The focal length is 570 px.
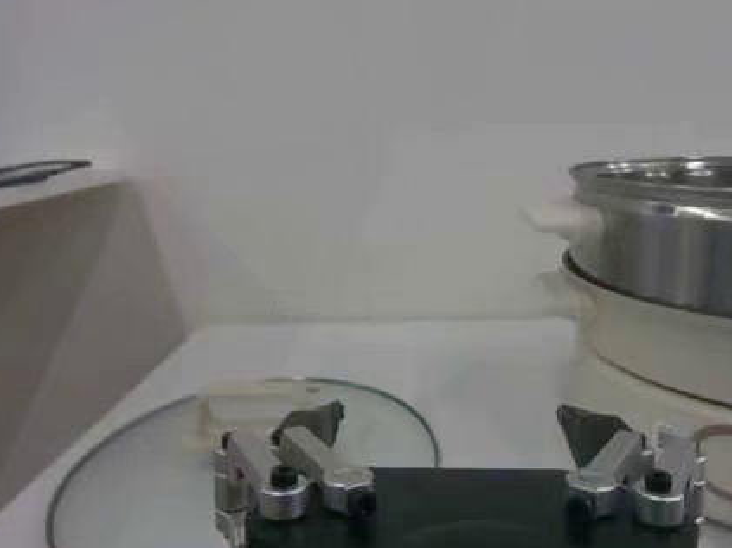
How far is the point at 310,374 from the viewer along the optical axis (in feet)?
2.002

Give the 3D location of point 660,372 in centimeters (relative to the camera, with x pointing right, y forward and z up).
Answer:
(19.2, 35.1, -6.4)

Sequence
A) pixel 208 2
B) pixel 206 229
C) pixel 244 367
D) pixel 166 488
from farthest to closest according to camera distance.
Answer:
pixel 206 229 > pixel 208 2 > pixel 244 367 > pixel 166 488

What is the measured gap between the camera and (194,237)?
766mm

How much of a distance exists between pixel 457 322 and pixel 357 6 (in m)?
0.397

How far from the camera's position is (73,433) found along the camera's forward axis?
868 millimetres

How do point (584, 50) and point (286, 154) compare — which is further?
point (286, 154)

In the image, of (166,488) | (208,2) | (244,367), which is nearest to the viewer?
(166,488)

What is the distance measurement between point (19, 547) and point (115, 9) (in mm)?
581

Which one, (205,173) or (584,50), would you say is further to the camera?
(205,173)

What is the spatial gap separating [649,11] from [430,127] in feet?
0.946

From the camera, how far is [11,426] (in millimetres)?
876

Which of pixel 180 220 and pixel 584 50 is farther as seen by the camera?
pixel 180 220

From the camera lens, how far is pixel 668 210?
1.066 ft

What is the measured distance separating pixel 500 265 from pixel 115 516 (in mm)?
494

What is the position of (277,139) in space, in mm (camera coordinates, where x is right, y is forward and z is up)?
(-106, 719, 166)

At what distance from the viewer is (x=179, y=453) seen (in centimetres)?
49.3

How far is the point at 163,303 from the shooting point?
0.796 metres

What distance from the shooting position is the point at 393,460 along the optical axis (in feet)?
1.494

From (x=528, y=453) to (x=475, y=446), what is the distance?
44 mm

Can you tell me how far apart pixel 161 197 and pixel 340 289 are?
0.253 metres

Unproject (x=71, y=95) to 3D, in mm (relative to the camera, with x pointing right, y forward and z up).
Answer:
(-356, 738, 217)

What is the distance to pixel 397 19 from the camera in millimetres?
666
